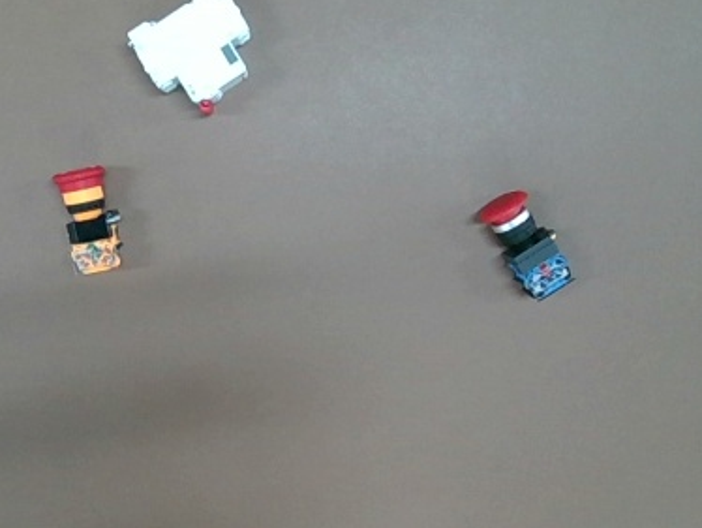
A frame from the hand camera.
> What depth does the camera see the point at (449, 94) at? Use a full sentence.
The photo places the point at (449, 94) at a depth of 558 millimeters.
> camera to the point at (299, 93) distance pls
Use a full sentence.
In this image, the depth of the point at (299, 93) is roughly 548 millimeters.
> How far is it from the point at (381, 59) over to the point at (299, 93)? Use a full sentence.
The point at (299, 93) lies at a distance from the point at (381, 59) of about 66 millimeters.
